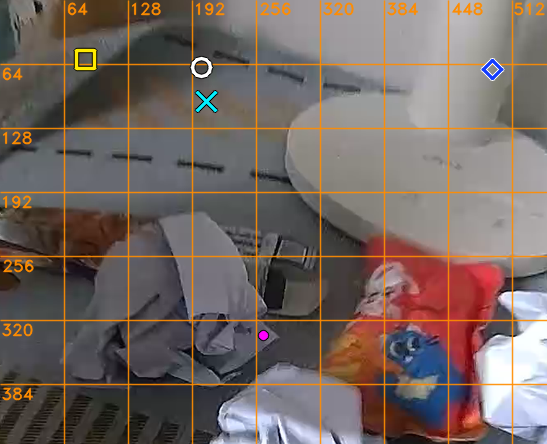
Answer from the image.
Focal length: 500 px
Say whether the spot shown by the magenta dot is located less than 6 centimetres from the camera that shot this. No
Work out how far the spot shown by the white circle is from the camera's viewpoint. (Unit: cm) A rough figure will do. 33
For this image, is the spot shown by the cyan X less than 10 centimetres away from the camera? No
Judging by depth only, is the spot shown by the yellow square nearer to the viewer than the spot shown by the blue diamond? No
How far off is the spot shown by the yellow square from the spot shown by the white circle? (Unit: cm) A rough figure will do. 8
